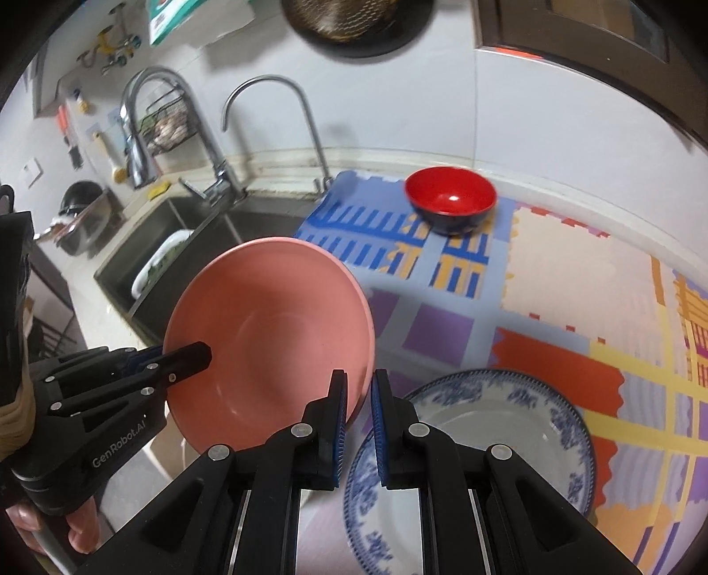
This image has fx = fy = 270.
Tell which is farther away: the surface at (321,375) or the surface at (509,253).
The surface at (509,253) is deeper.
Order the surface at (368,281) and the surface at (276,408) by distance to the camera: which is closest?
The surface at (276,408) sits closer.
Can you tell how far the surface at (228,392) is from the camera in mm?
I'd say 164 millimeters.
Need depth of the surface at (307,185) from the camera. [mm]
503 millimeters or so.
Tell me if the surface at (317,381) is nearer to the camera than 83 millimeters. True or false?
false
